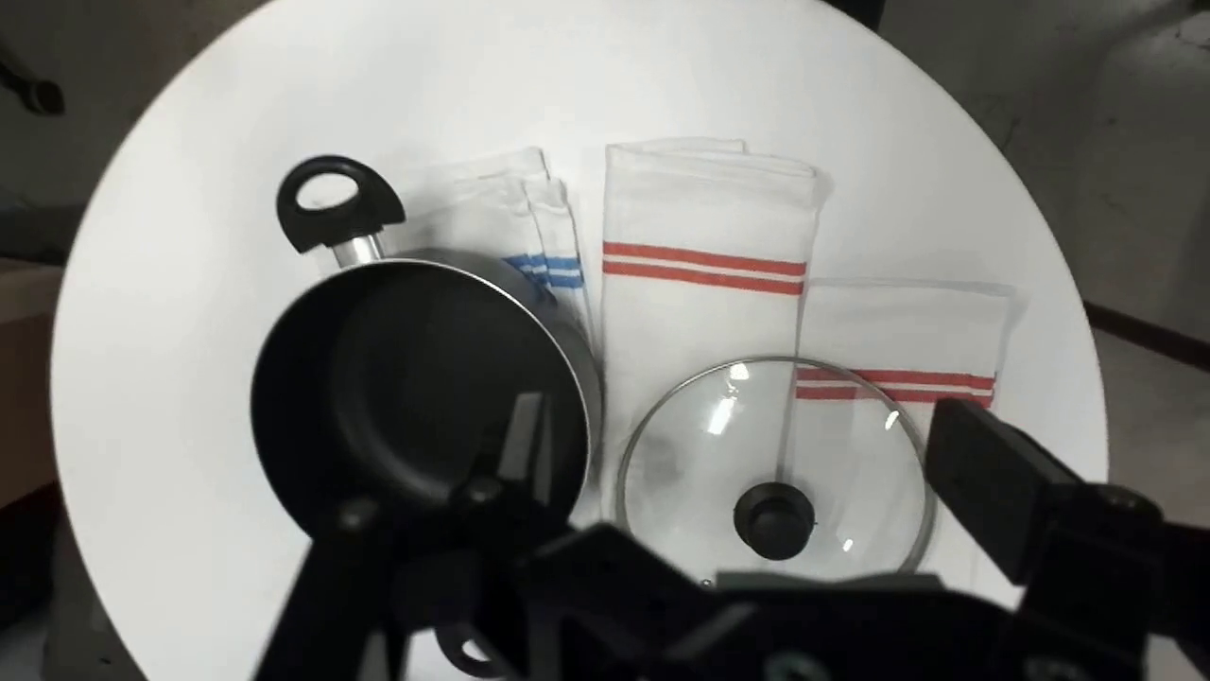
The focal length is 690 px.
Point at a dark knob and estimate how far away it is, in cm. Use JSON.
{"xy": [775, 512], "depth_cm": 51.6}
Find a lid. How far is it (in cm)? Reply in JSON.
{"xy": [770, 474], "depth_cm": 56.3}
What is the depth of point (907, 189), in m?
0.494
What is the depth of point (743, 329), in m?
0.535
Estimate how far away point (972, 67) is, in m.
1.131
